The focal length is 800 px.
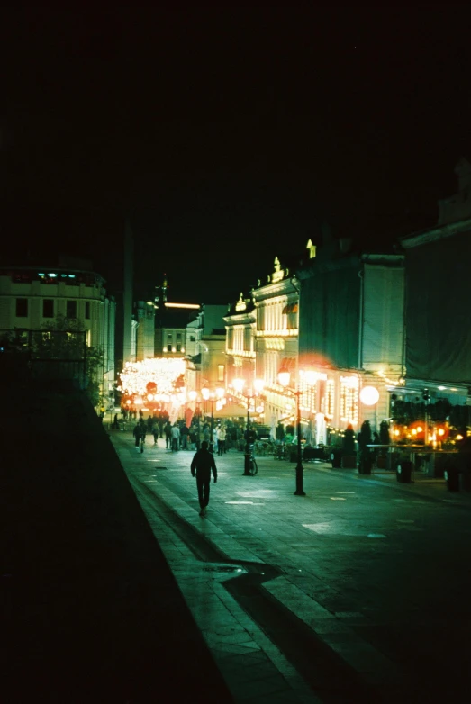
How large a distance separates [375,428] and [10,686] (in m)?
38.3

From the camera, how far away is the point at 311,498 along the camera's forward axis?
2277 cm

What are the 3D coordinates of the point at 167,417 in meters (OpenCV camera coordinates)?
(-4.82, 4.66, 56.88)

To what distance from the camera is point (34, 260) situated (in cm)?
6725

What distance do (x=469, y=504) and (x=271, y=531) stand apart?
698 centimetres

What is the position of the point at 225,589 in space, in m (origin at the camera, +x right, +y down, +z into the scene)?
(-0.15, 3.49, 11.73)

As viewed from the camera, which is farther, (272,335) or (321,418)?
(272,335)

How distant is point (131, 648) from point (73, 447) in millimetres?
3878

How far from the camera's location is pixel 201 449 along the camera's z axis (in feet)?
66.3

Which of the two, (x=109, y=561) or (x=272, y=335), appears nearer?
(x=109, y=561)

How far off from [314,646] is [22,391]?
5295 mm

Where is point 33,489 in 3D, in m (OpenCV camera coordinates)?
(-1.87, 1.27, 7.39)

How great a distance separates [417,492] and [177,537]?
32.5 ft

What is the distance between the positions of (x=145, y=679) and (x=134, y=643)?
0.39m

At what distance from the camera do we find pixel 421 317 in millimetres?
35656

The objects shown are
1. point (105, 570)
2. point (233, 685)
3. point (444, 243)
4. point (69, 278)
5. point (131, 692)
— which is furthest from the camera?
point (69, 278)

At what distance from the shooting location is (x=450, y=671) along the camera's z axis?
27.2 feet

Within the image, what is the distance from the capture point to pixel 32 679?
5.03 meters

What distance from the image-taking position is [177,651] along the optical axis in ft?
17.8

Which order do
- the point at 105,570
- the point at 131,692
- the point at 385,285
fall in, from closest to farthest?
the point at 131,692
the point at 105,570
the point at 385,285

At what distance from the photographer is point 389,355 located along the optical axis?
42562mm

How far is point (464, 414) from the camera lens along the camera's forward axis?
89.8 ft

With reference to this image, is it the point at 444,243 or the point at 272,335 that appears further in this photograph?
the point at 272,335
